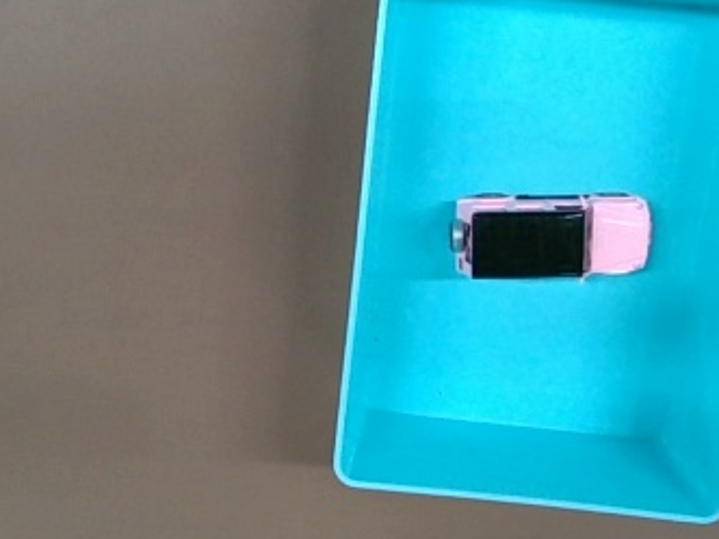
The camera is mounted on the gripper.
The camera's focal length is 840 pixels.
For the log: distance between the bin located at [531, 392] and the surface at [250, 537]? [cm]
23.3

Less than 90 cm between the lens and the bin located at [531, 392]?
Yep

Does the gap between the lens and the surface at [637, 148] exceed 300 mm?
Yep

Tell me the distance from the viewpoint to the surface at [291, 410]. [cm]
59.8

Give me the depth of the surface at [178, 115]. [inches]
22.0

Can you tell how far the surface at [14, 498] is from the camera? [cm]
62.1

